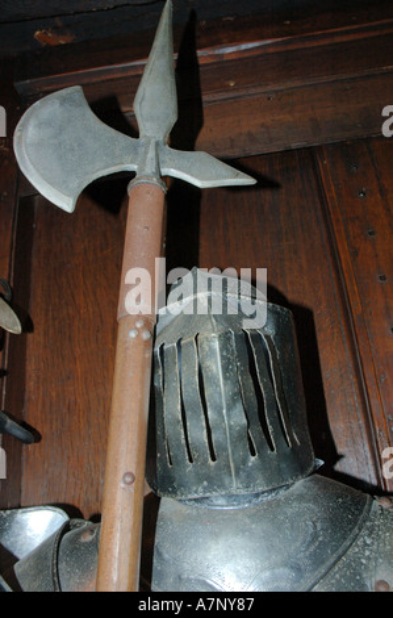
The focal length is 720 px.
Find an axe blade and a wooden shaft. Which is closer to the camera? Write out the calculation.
Axe blade: pixel (69, 147), depth ~ 100.1 cm
Wooden shaft: pixel (132, 400), depth ~ 89.5 cm
Depths: 89.5 < 100.1
Answer: wooden shaft
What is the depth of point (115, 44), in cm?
140.5
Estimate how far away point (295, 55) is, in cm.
136.5
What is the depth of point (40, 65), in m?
1.410
